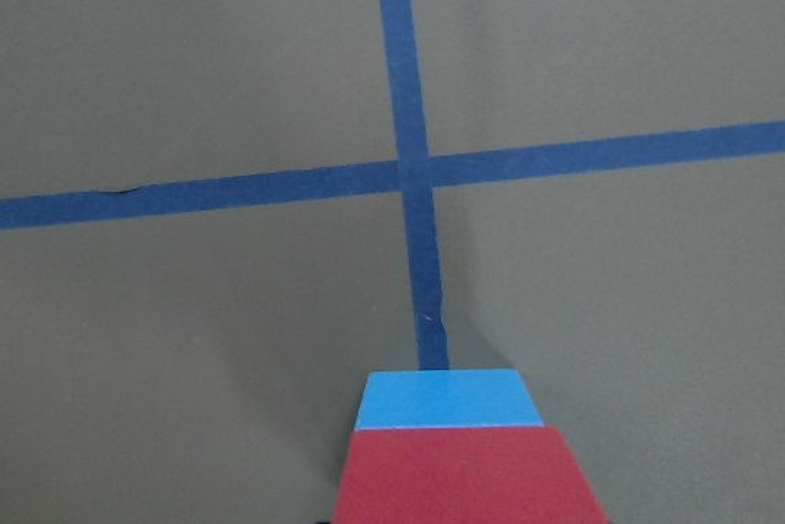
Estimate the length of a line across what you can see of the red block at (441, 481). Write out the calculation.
True size: about 5.1 cm
Endpoints: (341, 481), (585, 481)
Apparent size = 585 - 341 = 244 px
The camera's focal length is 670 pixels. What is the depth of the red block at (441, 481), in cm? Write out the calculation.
Distance from the camera = focal length * true size / apparent size = 670 * 5.1 / 244 = 14.0 cm
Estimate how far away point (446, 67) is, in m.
0.22
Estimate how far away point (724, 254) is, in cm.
21.9
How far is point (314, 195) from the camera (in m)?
0.22
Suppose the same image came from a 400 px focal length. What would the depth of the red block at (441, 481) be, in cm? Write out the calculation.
Distance from the camera = focal length * true size / apparent size = 400 * 5.1 / 244 = 8.4 cm
